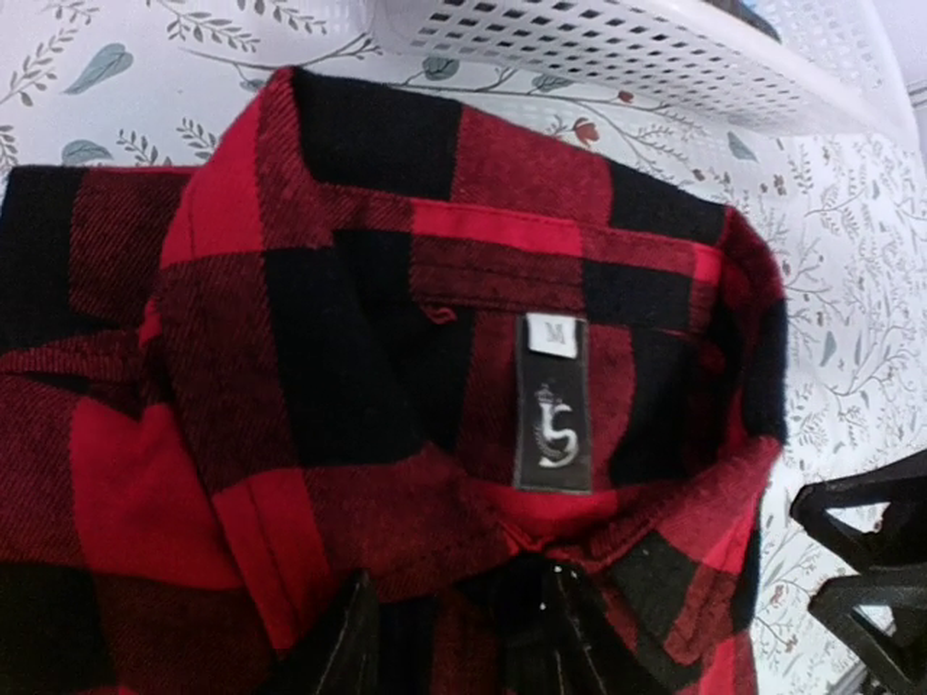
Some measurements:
> Sideways distance, fingertips to the flannel, in cm?
left by 3.3 centimetres
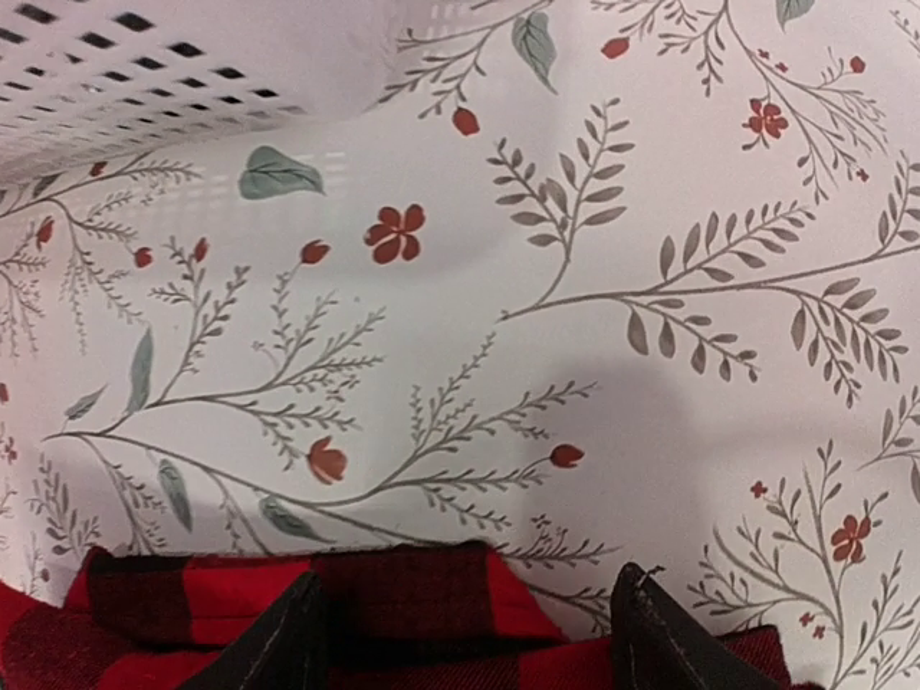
> Sideways distance, fingertips to the flannel, in cm?
left by 1.3 centimetres
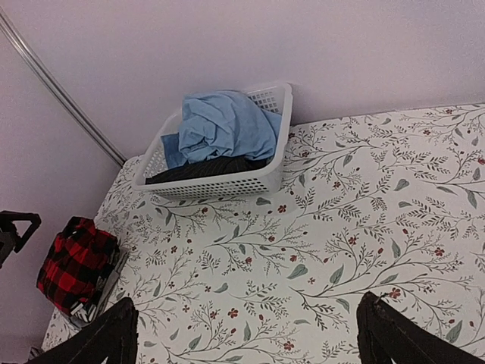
> Sideways distance, fingertips to the blue cloth @ (224, 124), in cm?
left by 3.8 centimetres
